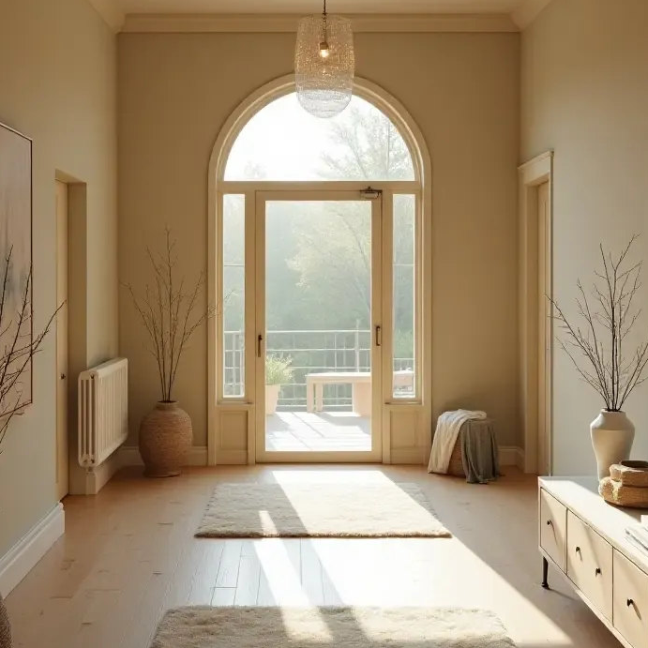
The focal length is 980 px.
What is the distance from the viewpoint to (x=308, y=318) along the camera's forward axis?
7539 millimetres

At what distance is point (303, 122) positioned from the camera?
7.55 m

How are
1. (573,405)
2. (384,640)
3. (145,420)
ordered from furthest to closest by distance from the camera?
(145,420) → (573,405) → (384,640)

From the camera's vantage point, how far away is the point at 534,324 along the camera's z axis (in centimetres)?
707

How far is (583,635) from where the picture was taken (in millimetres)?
3727

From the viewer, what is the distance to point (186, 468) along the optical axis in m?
7.32

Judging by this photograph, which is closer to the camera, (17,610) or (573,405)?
(17,610)

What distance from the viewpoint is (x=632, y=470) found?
3.65m

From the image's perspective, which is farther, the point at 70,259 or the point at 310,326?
the point at 310,326

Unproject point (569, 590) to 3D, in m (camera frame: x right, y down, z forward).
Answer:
(1.10, 1.19, 4.30)

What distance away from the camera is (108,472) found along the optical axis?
685 cm

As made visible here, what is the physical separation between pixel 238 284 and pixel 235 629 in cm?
408

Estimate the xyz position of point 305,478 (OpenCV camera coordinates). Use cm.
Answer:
(-13, 110, 686)

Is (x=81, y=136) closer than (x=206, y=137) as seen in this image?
Yes

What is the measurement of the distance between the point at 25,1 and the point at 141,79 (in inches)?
97.4

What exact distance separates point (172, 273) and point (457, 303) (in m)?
2.16

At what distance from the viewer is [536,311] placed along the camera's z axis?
706 cm

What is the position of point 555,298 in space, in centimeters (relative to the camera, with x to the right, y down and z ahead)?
(149, -16, 627)

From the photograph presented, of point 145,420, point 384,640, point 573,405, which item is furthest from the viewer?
point 145,420

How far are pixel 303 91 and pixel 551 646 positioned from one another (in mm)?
3498

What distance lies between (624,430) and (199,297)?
408 centimetres

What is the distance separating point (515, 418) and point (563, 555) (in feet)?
11.2

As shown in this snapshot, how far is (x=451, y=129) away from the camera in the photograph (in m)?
7.41
